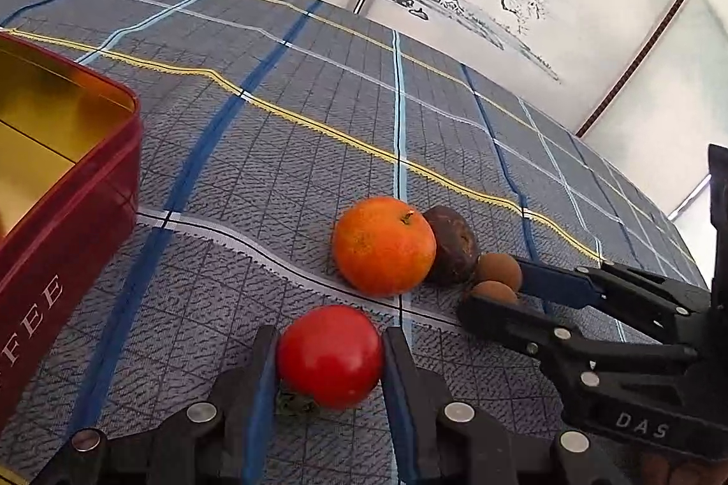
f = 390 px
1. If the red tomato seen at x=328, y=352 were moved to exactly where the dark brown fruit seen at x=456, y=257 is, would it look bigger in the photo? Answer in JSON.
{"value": "no"}
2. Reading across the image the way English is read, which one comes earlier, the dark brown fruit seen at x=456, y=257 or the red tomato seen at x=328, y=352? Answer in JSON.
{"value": "the red tomato"}
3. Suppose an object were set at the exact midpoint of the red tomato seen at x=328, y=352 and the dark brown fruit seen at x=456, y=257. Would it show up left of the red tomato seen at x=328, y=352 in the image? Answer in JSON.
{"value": "no"}
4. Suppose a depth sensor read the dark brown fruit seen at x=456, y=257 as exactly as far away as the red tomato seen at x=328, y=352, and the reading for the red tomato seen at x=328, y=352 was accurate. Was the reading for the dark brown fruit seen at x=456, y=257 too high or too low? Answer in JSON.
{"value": "too low"}
